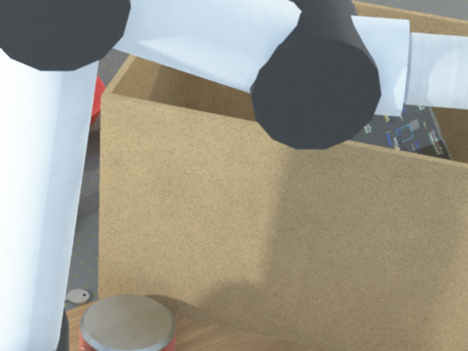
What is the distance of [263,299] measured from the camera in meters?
1.282

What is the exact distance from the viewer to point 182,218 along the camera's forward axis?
1258 mm

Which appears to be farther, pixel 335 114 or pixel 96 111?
pixel 96 111

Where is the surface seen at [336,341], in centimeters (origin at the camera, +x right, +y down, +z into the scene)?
(9.2, 14.9, 128.6)

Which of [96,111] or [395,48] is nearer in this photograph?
[395,48]

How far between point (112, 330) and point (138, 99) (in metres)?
0.203

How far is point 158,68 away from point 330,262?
263 millimetres

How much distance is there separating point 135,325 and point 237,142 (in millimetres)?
189

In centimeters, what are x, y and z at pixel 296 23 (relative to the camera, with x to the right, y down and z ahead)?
(4.3, -10.4, 97.7)

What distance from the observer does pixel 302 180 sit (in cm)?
120.3

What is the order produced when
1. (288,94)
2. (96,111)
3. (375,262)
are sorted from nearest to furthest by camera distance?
(288,94), (375,262), (96,111)

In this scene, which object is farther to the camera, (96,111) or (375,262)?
(96,111)

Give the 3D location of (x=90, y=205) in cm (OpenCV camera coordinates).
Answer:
(-14.7, 3.0, 145.8)

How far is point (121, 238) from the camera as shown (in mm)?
1289

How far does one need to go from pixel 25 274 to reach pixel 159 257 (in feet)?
0.997

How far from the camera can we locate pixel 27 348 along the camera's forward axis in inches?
40.66

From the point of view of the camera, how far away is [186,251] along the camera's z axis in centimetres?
127.7

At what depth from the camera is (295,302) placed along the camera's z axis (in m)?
1.275

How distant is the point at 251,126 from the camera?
1188 millimetres

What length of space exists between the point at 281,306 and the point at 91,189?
29.5 centimetres

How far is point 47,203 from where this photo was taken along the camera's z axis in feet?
3.164

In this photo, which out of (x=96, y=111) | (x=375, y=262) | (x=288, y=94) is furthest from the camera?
(x=96, y=111)

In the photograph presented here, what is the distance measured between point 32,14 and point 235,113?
63.7cm
